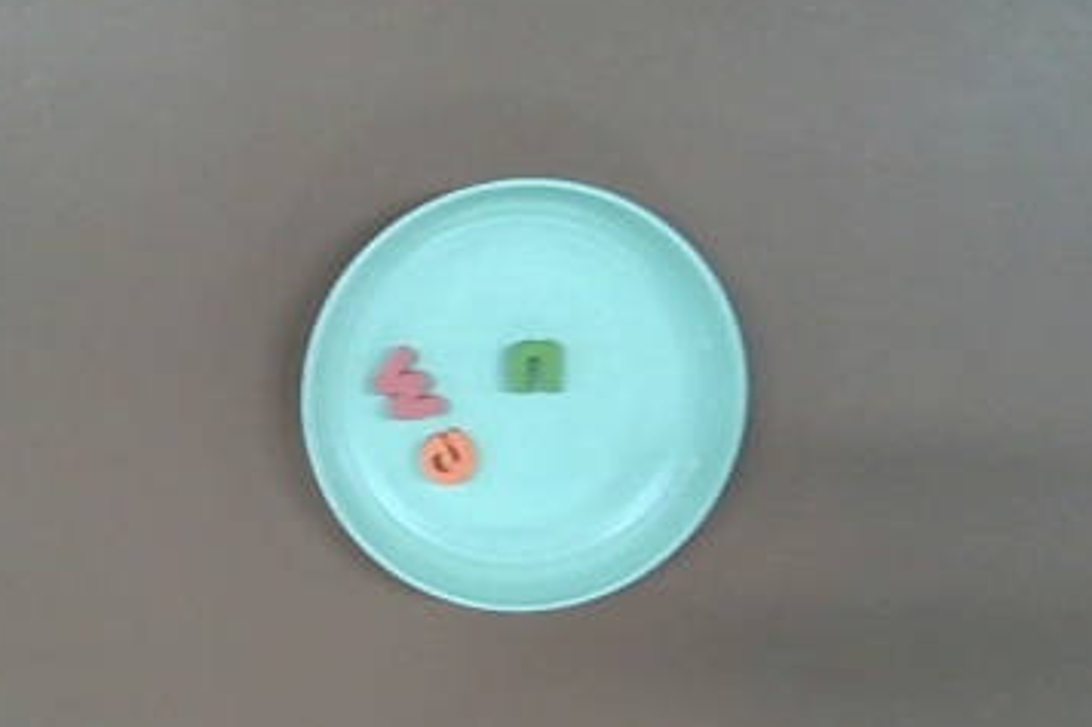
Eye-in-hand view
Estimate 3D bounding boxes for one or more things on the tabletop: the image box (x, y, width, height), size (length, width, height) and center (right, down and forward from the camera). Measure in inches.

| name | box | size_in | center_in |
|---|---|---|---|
| turquoise plate | [301, 181, 447, 429] | [7.6, 7.6, 0.8] | [-0.5, 0.7, 21.7] |

